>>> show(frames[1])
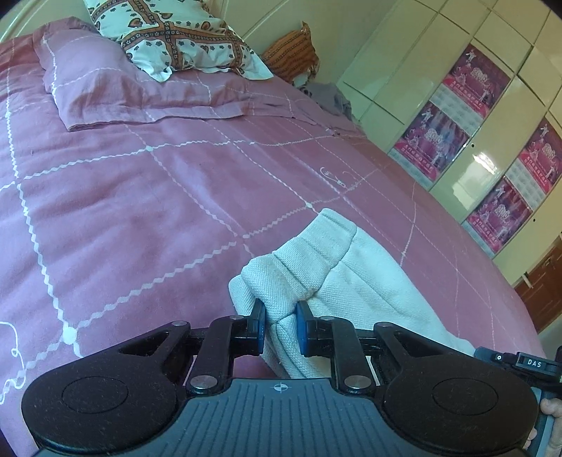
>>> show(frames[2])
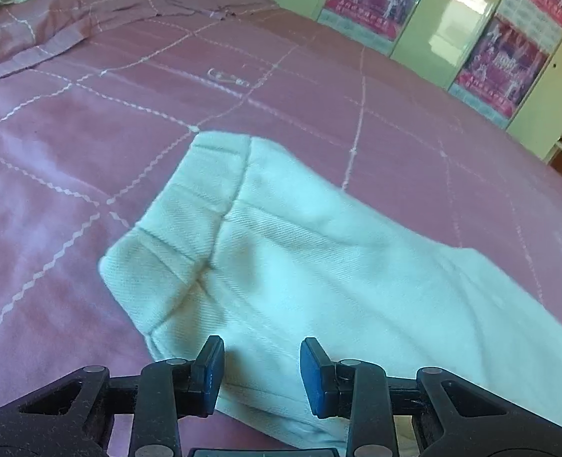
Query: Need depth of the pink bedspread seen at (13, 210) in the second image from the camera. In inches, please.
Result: 7.5
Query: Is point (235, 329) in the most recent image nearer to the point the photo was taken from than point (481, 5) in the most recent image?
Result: Yep.
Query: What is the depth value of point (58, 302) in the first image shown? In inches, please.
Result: 4.0
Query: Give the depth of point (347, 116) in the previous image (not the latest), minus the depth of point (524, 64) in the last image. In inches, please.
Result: -14.9
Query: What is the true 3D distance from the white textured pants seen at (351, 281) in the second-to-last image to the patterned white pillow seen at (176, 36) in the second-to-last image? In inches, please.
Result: 18.7
